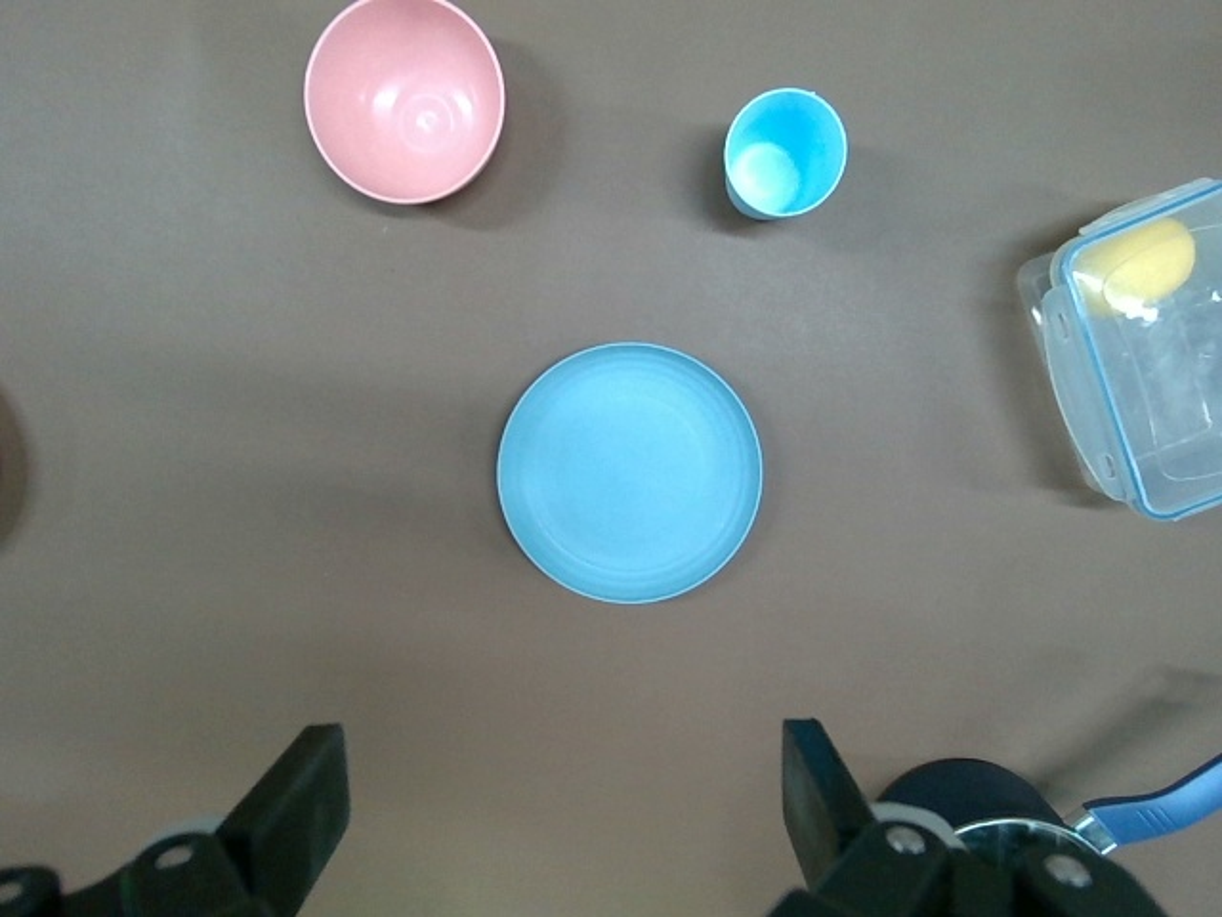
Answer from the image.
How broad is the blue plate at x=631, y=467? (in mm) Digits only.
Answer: 199
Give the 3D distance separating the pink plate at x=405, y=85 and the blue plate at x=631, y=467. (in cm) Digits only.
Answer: 31.5
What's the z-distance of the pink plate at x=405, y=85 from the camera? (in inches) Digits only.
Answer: 20.0
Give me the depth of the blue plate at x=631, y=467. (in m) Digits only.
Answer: 0.572
